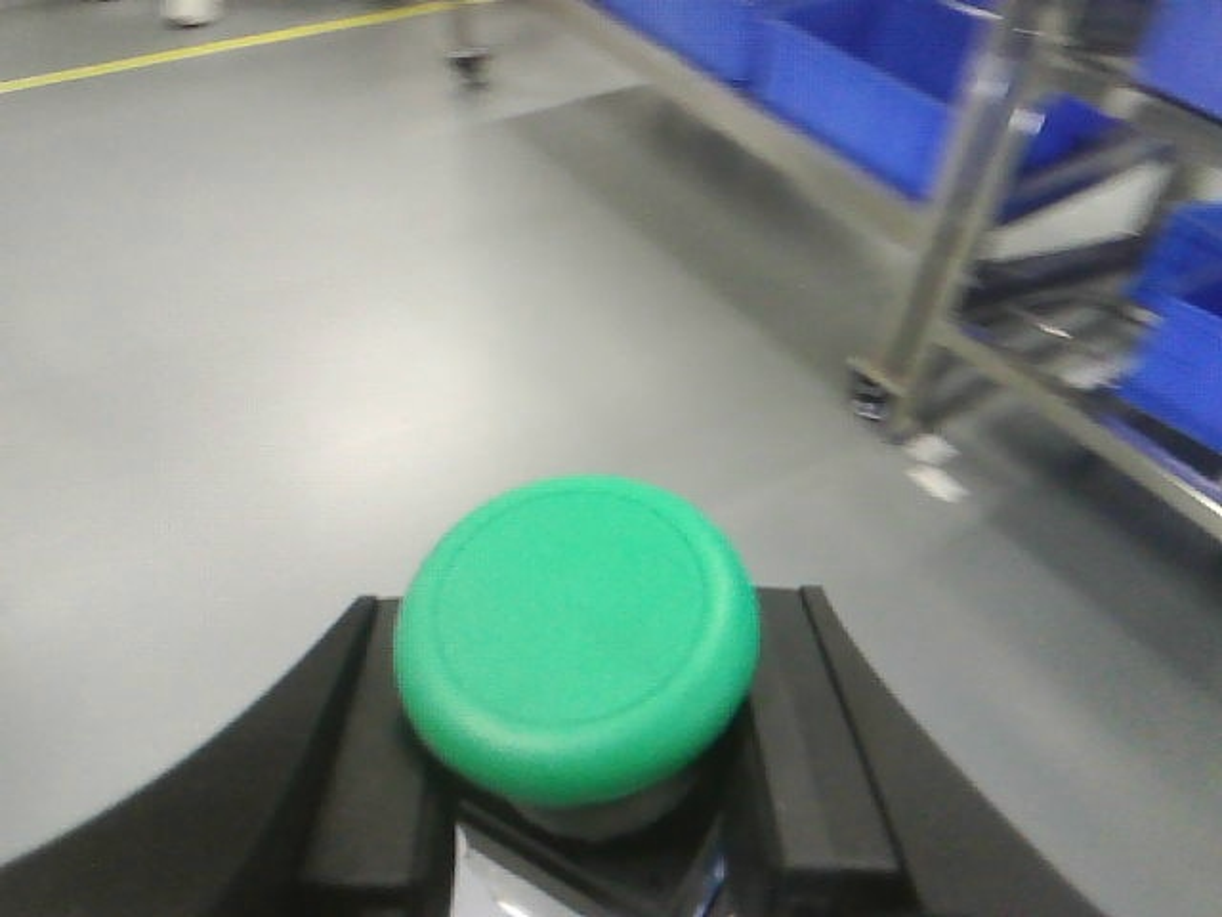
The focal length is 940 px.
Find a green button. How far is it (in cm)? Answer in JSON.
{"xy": [579, 631], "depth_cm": 9.9}
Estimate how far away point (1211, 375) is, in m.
1.25
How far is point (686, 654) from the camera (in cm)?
9.8
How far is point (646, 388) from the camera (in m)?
1.69
